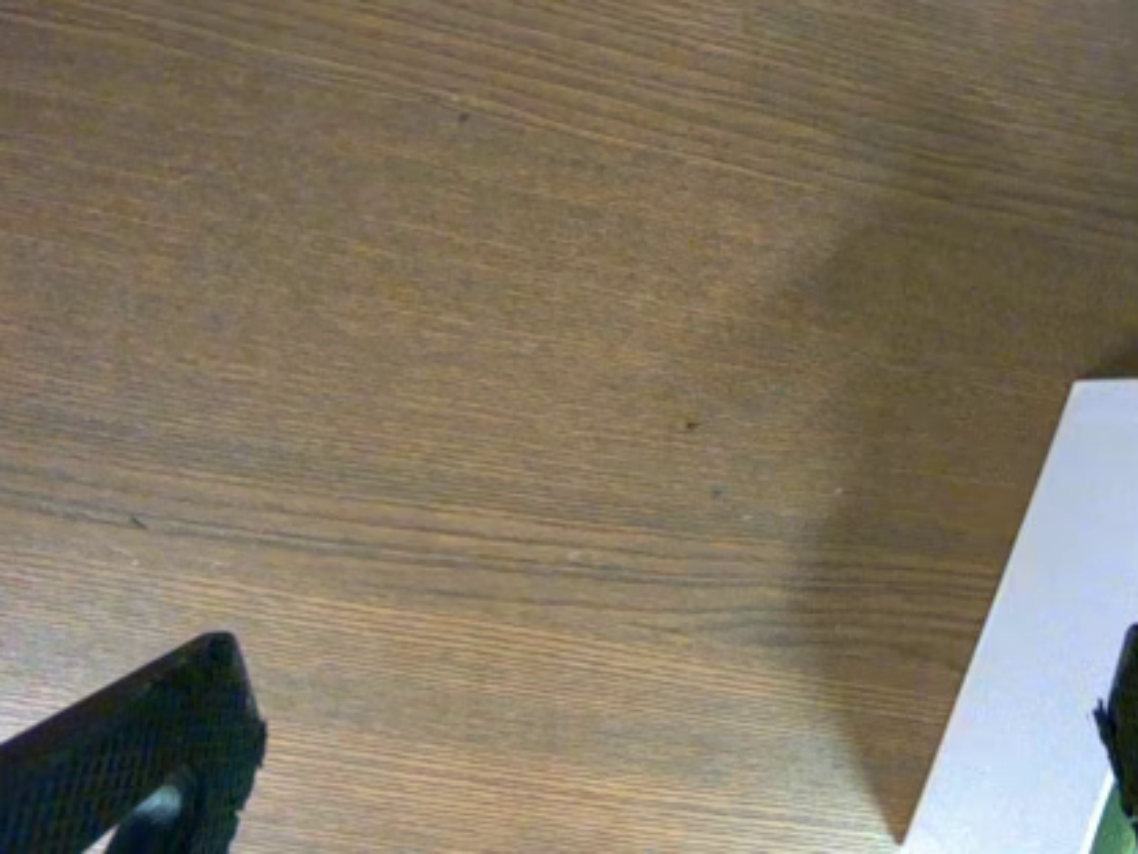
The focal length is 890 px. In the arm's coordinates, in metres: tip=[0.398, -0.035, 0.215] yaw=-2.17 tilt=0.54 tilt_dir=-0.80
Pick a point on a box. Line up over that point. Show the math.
Box: at (1019, 787)
Spot straight below the gripper: (609, 500)
Error right in the picture ≈ 0.132 m
Error up in the picture ≈ -0.088 m
Picture right, in the arm's axes = (cos(yaw), sin(yaw)) = (cos(-2.17), sin(-2.17)) = (-0.564, -0.826)
Picture up, in the arm's axes = (-sin(yaw), cos(yaw)) = (0.826, -0.564)
Move = error right × picture right + error up × picture up = 0.132 × (-0.564, -0.826) + (-0.088) × (0.826, -0.564) = (-0.147, -0.059) m
New position = tip + move = (0.398, -0.035) + (-0.147, -0.059) = (0.251, -0.094) m
Distance to move = √((-0.147)² + (-0.059)²) = 0.158 m
Lined up before the move (within 0.02 m)? 0.158 ≥ 0.02, so no
